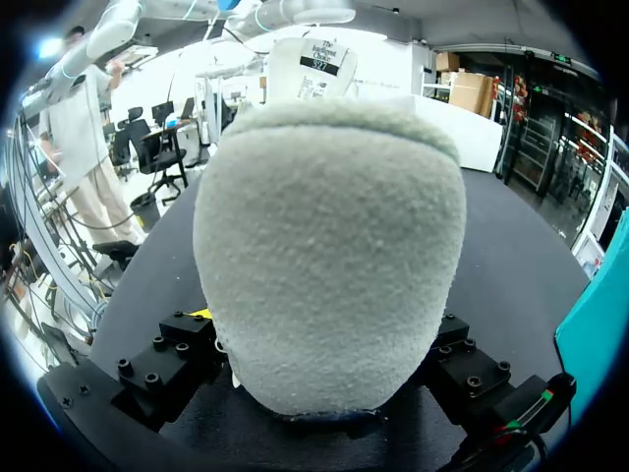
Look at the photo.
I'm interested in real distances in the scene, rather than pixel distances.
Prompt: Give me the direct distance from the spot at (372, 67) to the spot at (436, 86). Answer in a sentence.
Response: The Euclidean distance from the spot at (372, 67) to the spot at (436, 86) measures 1.425 m.

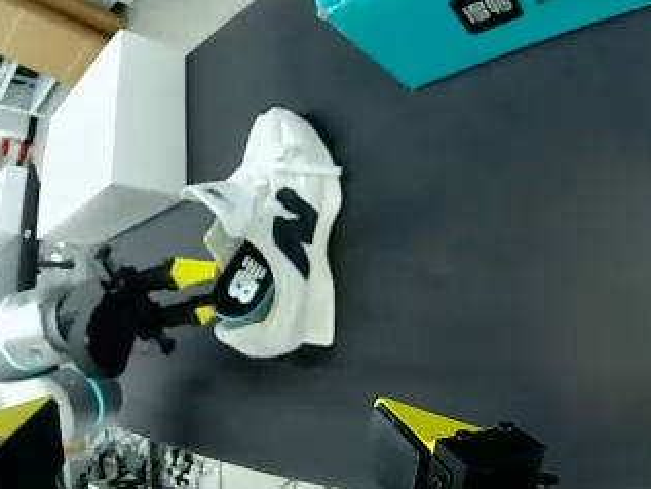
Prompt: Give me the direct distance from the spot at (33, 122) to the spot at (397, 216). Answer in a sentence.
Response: The Euclidean distance from the spot at (33, 122) to the spot at (397, 216) measures 5.476 m.

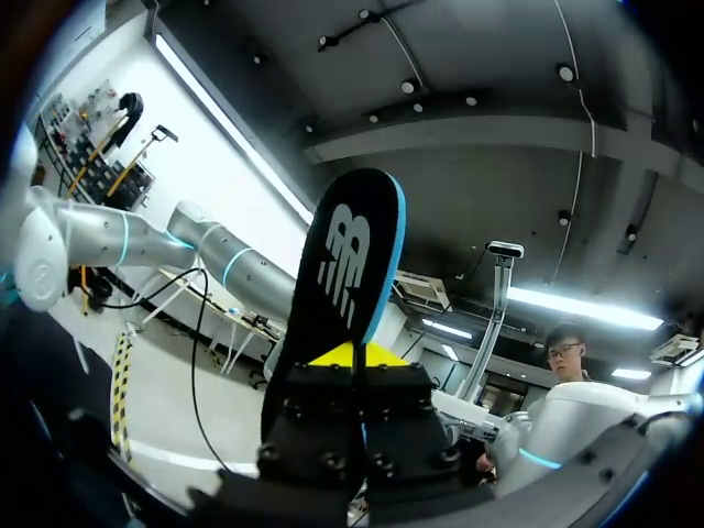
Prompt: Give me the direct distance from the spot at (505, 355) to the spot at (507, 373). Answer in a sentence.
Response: The Euclidean distance from the spot at (505, 355) to the spot at (507, 373) measures 1.040 m.

